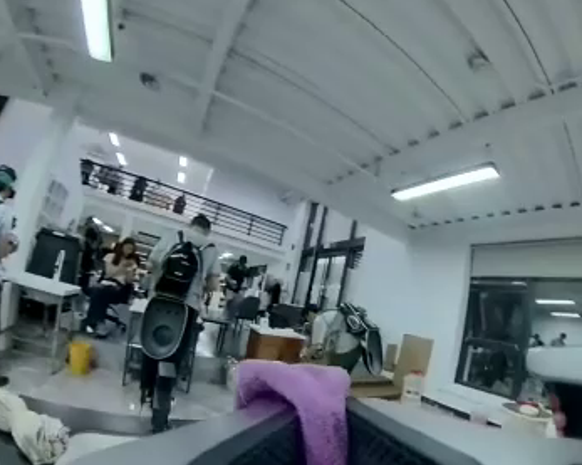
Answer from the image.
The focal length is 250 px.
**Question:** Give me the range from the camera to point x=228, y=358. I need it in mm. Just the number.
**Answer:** 2757

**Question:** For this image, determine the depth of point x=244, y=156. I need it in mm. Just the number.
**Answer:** 3093

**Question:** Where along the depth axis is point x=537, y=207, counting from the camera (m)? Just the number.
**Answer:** 2.402

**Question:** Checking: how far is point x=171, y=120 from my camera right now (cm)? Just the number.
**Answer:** 274.5

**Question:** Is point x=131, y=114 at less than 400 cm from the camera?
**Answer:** yes

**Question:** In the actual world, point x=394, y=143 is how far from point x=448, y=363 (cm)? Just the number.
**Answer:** 312.3

